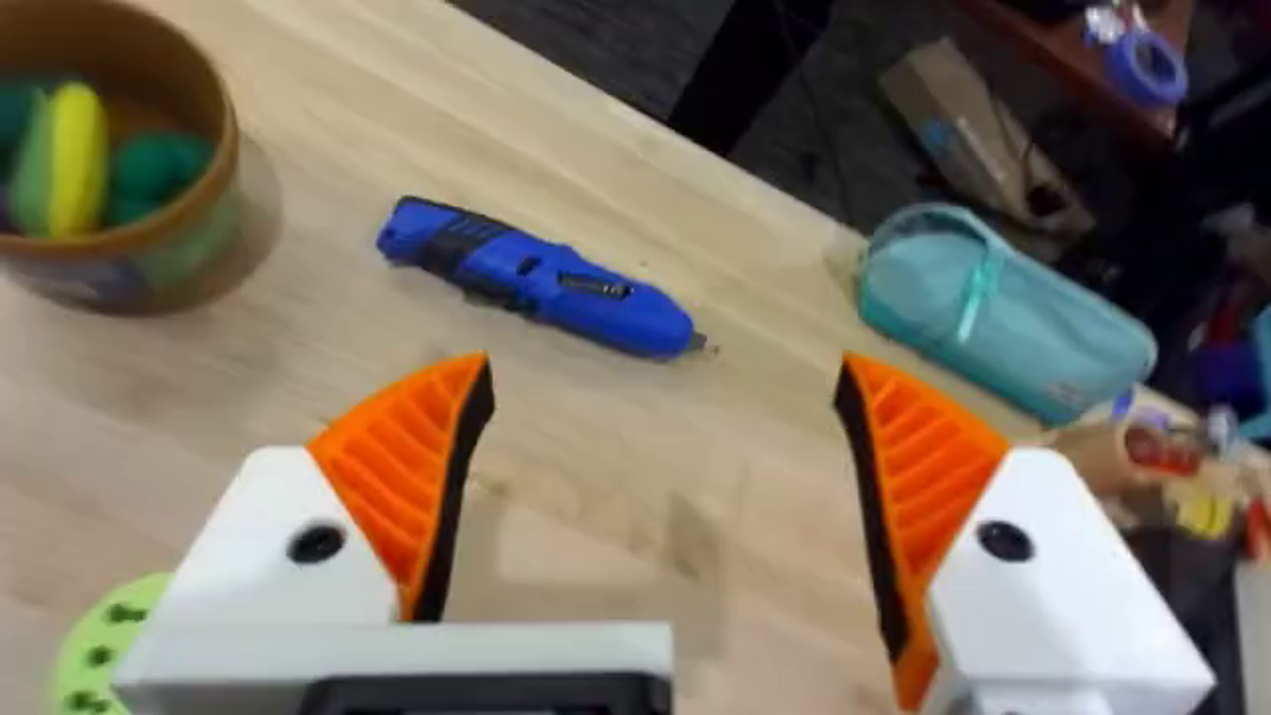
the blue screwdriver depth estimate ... 484 mm
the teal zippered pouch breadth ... 111 mm
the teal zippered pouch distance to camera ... 593 mm
